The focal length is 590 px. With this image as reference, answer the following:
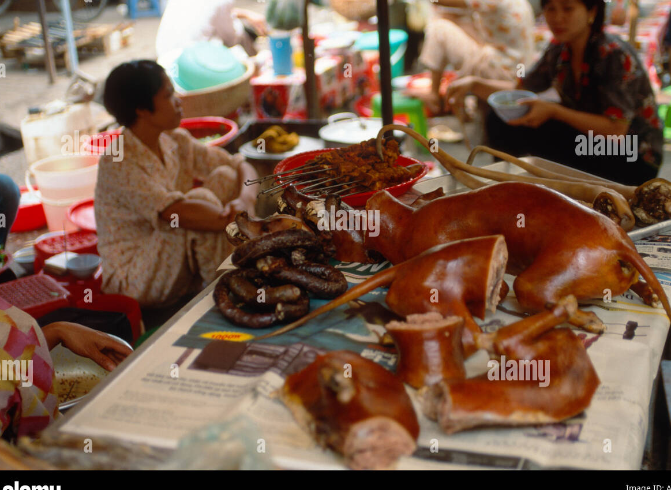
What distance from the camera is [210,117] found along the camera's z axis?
471 centimetres

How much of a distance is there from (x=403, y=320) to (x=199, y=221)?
1.84 metres

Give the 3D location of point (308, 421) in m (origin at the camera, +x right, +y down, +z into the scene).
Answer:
(-0.05, 0.30, 1.02)

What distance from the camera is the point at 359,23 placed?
7466 millimetres

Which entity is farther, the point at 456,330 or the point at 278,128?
the point at 278,128

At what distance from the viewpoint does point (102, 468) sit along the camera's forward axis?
31.3 inches

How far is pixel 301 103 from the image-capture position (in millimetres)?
5354

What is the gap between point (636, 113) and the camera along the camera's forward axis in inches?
114

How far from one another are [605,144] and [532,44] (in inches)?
82.4

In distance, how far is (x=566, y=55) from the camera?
124 inches

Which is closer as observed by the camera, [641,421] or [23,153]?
[641,421]

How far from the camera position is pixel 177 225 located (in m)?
2.96

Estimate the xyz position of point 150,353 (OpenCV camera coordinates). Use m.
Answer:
(-0.40, 0.24, 1.31)

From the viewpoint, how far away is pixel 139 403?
1.14m

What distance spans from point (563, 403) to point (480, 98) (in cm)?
382

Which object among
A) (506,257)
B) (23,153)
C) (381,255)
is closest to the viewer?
(506,257)

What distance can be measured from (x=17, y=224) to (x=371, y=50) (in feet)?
13.2

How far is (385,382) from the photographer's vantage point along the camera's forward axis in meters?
1.02

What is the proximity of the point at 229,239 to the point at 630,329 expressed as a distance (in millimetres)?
1014

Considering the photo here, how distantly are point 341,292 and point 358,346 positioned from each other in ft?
0.60

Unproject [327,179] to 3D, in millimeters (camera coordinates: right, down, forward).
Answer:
(-24, -210, 1917)
